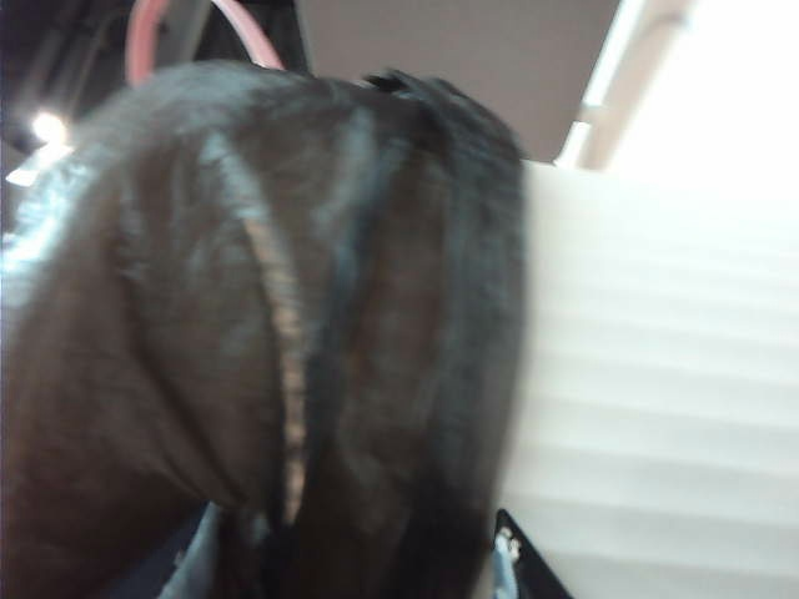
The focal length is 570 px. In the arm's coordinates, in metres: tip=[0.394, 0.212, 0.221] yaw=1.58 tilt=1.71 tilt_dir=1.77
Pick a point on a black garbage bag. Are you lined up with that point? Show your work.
Black garbage bag: pixel (251, 351)
Spot straight below the gripper: (403, 526)
Gap right in the image ≈ 0.017 m (measured parallel to the ground, though from here the point appears left of the landing spot)
Gap up in the image ≈ -0.019 m (measured parallel to the ground, though from here the point appears above the landing spot)
Image right, in the arm's axes = (cos(yaw), sin(yaw)) = (cos(1.58), sin(1.58)) = (-0.009, 1.000)
Image up, in the arm's axes = (-sin(yaw), cos(yaw)) = (-1.000, -0.009)
Move = gap right * image right + gap up * image up = 0.017 * (-0.009, 1.000) + (-0.019) * (-1.000, -0.009) = (0.019, 0.017) m
New position = tip + move = (0.394, 0.212) + (0.019, 0.017) = (0.413, 0.229) m
Length of the move = sqrt(0.019^2 + 0.017^2) = 0.025 m
Lined up (within 0.02 m)? 0.025 >= 0.02, so no
